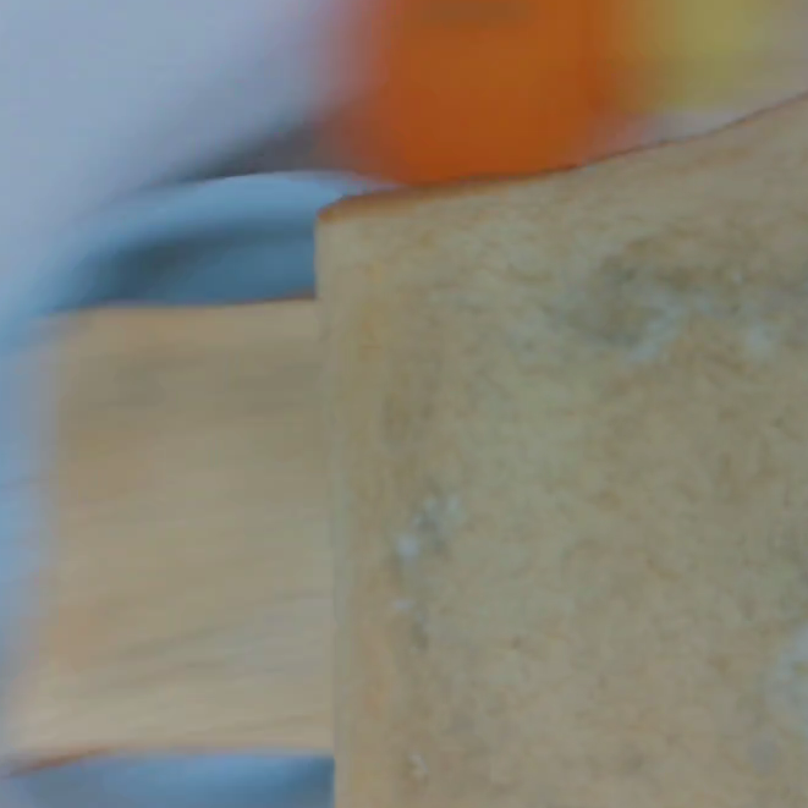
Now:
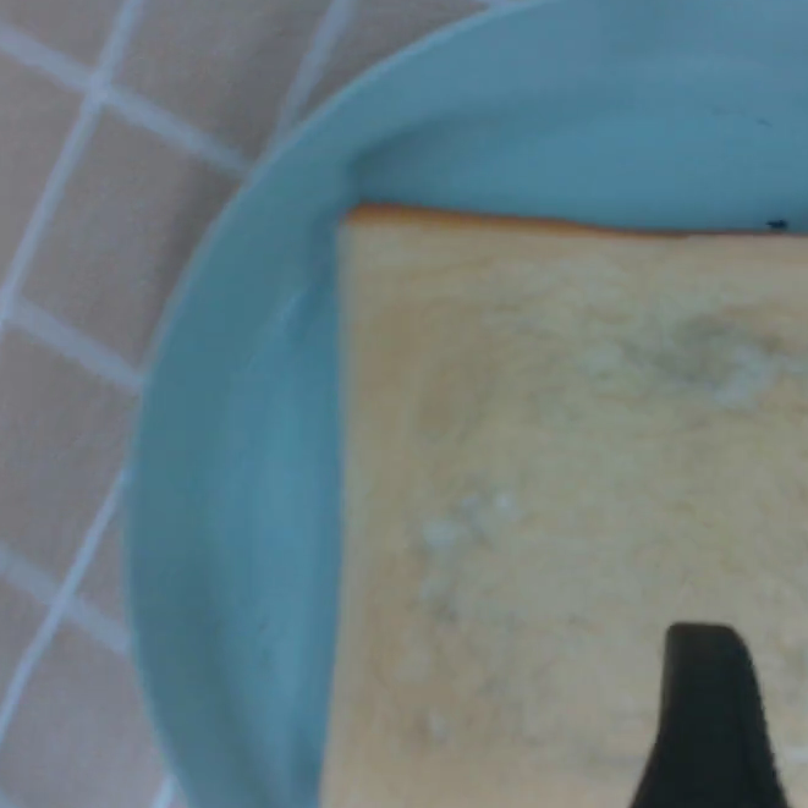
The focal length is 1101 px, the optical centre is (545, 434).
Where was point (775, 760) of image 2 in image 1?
on the gripper
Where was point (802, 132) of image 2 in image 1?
out of view
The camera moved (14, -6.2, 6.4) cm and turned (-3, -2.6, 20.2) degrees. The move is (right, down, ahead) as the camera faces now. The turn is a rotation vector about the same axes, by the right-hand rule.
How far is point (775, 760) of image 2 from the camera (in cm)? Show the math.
Same point in image 1: it moves with the camera, so can't triangulate
Depth by eye ≈ 8.9 cm
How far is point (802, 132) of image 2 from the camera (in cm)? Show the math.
Same point in image 1: out of view, so can't triangulate
Depth by eye ≈ 18.1 cm
